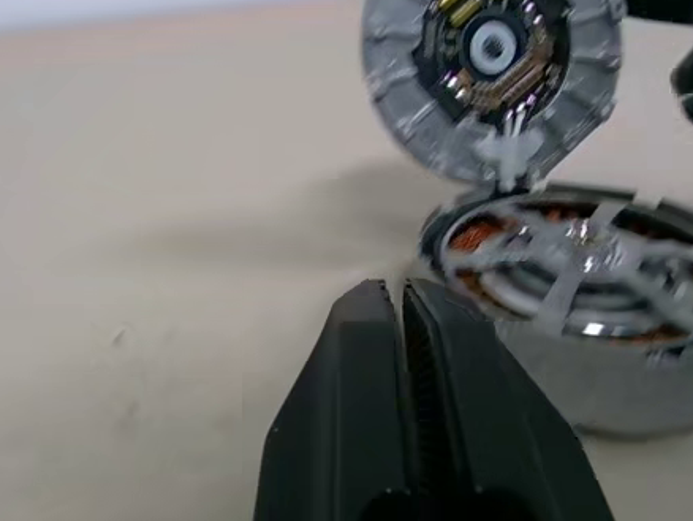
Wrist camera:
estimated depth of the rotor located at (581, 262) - 16.9 centimetres
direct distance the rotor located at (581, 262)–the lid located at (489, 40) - 8.4 centimetres
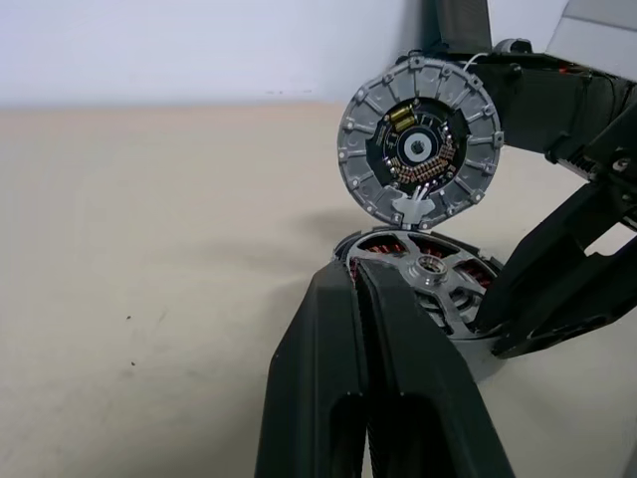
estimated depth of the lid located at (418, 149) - 16.4 centimetres
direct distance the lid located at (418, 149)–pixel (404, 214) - 2.8 centimetres
